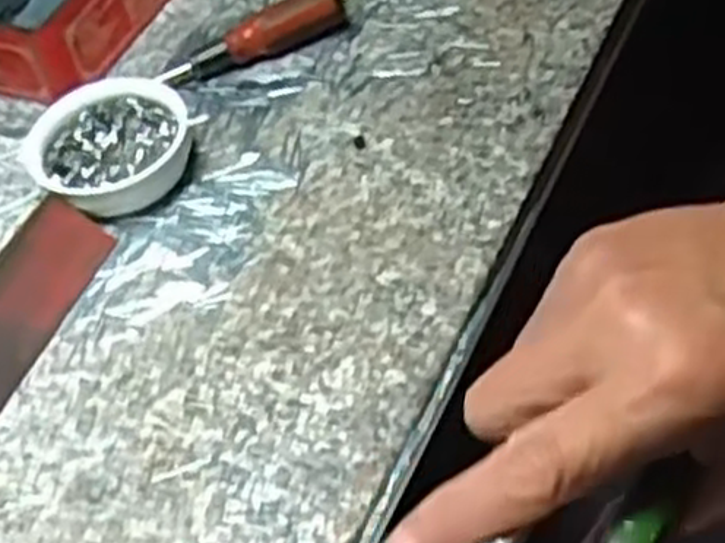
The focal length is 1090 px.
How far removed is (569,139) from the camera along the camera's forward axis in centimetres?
49.2

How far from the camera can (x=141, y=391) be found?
16.93 inches

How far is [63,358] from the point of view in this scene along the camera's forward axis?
44.8 centimetres

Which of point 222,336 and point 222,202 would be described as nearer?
point 222,336

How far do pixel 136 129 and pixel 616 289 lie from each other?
304mm

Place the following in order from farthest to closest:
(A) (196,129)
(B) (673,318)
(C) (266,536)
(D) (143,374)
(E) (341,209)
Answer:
(A) (196,129) → (E) (341,209) → (D) (143,374) → (C) (266,536) → (B) (673,318)

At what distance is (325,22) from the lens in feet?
1.81

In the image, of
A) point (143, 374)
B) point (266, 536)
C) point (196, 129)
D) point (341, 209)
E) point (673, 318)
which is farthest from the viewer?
point (196, 129)

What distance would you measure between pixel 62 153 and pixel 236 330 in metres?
0.13

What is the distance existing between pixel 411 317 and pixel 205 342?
84 millimetres

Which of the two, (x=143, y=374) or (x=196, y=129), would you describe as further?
(x=196, y=129)

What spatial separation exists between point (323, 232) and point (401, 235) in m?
0.03

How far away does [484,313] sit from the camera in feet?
1.43

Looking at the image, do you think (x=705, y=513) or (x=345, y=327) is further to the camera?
(x=345, y=327)

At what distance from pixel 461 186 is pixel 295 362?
11.1cm

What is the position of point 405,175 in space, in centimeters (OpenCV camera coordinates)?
(1.9, -4.3, 48.7)

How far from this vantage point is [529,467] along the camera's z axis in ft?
0.85

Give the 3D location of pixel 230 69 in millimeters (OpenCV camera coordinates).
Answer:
(-67, -102, 552)

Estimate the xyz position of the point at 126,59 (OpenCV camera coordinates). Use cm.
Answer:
(-12.3, -11.1, 57.0)

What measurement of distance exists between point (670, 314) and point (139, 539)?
215 mm

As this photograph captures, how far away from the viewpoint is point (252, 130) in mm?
523

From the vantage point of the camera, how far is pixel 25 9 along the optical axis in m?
0.57

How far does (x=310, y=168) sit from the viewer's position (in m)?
0.50
